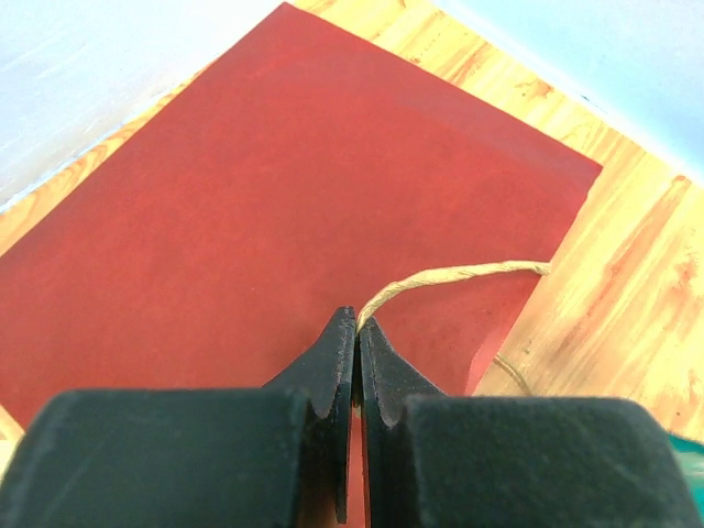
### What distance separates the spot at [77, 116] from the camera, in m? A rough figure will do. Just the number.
0.37

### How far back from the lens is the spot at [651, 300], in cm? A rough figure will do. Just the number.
39

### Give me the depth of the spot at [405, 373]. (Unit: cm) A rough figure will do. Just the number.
9

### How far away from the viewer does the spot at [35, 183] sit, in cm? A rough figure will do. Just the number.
38

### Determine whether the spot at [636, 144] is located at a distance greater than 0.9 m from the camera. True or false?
False.

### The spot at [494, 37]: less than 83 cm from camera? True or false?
True.

